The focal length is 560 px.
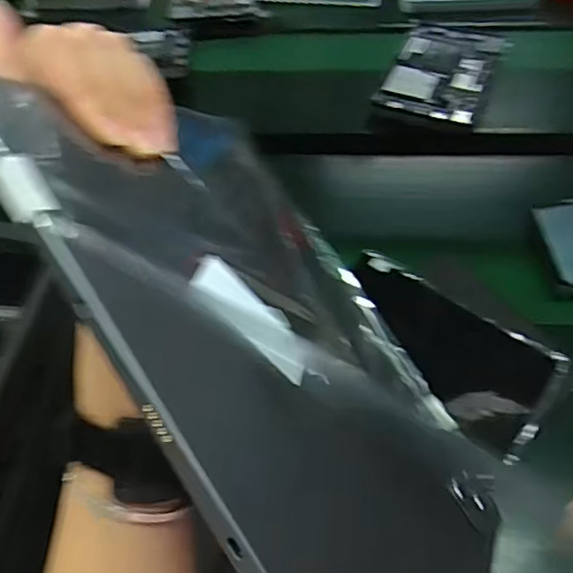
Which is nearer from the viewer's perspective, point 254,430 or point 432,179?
point 254,430

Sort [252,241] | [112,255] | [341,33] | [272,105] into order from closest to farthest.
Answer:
[112,255], [252,241], [272,105], [341,33]

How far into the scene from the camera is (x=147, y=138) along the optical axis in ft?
0.734

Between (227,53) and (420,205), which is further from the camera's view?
(227,53)

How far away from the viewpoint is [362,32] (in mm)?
1238

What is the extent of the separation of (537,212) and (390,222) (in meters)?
0.406

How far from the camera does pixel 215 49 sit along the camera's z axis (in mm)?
1259

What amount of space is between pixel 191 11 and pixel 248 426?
1.152 metres

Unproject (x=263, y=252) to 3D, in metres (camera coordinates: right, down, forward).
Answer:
(-0.011, -0.017, 0.273)

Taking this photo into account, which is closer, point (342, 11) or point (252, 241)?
point (252, 241)

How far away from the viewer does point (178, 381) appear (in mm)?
171

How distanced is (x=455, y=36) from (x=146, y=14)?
66.1cm

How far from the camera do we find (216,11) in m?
1.151

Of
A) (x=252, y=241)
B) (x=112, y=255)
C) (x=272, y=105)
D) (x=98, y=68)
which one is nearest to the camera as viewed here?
(x=112, y=255)

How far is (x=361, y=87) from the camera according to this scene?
97.9 cm

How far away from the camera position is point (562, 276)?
0.711 m

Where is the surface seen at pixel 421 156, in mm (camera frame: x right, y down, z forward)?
(261, -252, 1084)

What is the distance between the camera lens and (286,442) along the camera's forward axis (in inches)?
7.32

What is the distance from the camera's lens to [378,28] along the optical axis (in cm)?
122.3

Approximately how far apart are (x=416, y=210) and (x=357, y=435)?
989 mm

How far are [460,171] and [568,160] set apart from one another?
0.595 ft

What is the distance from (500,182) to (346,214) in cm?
33.0

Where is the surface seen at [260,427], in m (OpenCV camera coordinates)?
(-0.008, 0.046, 0.183)
